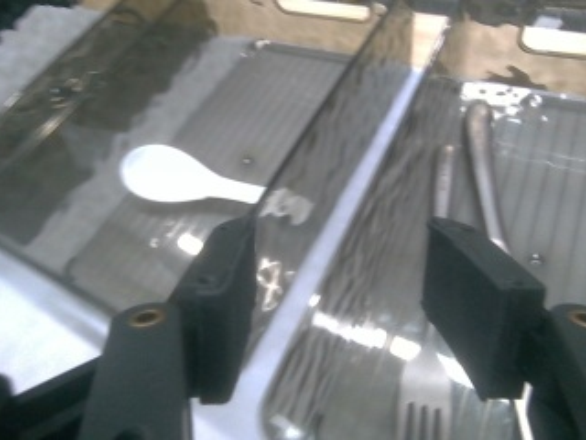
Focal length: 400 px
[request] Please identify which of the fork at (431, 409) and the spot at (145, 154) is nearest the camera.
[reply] the fork at (431, 409)
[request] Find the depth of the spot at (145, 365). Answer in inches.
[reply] about 2.2 inches
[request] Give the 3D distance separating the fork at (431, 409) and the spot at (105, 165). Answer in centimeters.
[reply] about 24.6 centimeters
